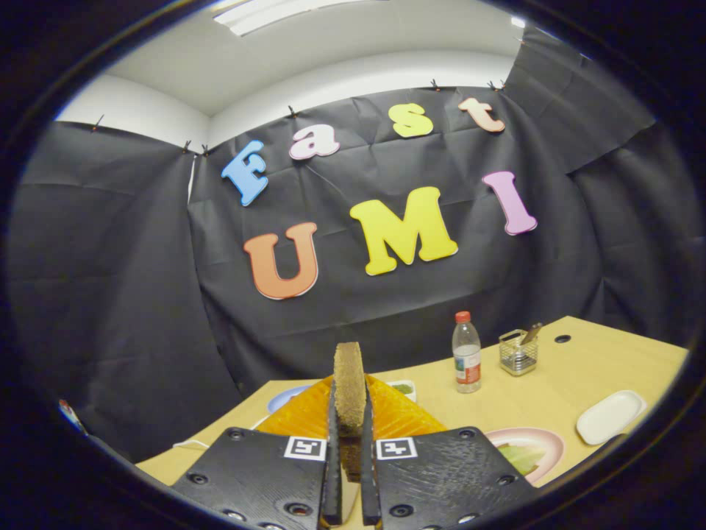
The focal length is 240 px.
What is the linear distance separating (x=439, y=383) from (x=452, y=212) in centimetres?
69.9

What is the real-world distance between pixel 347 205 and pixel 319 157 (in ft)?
0.995

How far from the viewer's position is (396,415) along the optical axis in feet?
0.282

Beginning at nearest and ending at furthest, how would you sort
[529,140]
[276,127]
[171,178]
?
[529,140]
[171,178]
[276,127]

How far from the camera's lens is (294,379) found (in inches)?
32.89

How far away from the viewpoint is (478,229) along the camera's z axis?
0.822 metres

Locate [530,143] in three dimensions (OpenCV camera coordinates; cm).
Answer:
(84.7, -67.8, 73.5)

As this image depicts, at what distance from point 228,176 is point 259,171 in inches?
7.07

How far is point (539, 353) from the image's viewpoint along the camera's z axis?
0.461 metres

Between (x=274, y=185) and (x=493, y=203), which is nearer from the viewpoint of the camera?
(x=493, y=203)

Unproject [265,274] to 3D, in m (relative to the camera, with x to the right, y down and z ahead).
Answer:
(-0.351, 0.041, 0.903)

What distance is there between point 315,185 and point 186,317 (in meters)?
0.819

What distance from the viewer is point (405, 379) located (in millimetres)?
619

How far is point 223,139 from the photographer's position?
43.29 inches

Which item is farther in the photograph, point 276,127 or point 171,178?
point 276,127

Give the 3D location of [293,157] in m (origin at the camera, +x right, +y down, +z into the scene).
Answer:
(-0.277, -0.565, 0.956)

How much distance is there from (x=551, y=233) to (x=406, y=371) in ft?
2.893

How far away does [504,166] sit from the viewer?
798mm

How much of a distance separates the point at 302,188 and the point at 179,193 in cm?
63.9

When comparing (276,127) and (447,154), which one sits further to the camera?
(276,127)

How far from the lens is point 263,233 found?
936 millimetres

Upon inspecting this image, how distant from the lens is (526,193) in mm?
777

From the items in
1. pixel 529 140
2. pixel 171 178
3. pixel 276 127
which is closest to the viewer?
pixel 529 140
